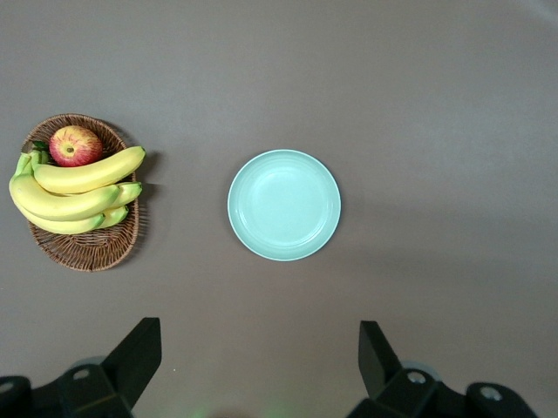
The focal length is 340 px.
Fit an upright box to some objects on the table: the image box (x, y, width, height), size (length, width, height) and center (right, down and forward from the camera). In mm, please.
turquoise plate: [228, 150, 113, 111], [194, 193, 19], [9, -5, 609] mm

